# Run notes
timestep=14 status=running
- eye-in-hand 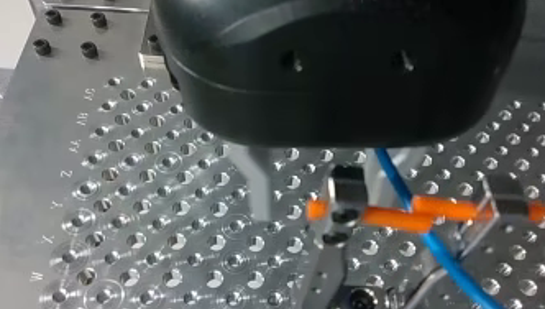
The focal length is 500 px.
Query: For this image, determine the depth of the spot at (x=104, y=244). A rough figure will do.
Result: around 249 millimetres
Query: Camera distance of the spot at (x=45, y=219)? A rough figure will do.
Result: around 256 millimetres
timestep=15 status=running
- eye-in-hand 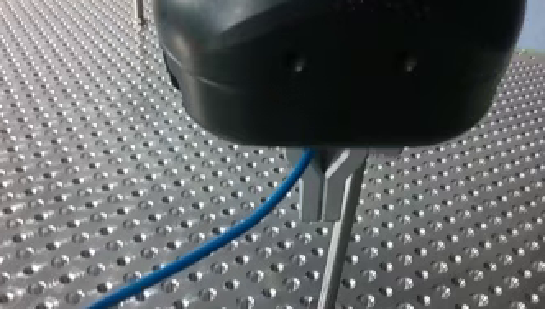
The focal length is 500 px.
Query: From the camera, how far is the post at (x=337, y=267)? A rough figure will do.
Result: around 218 millimetres
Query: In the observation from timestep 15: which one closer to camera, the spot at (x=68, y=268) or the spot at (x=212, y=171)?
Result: the spot at (x=68, y=268)
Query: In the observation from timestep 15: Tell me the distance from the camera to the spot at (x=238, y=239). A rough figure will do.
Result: around 290 millimetres
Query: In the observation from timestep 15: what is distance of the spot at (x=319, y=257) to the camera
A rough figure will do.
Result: around 282 millimetres
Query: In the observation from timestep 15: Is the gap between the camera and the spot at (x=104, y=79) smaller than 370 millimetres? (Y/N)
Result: N
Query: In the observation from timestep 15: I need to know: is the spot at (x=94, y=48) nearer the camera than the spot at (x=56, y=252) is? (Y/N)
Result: N
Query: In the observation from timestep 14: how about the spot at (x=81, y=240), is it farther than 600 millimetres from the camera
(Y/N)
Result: N
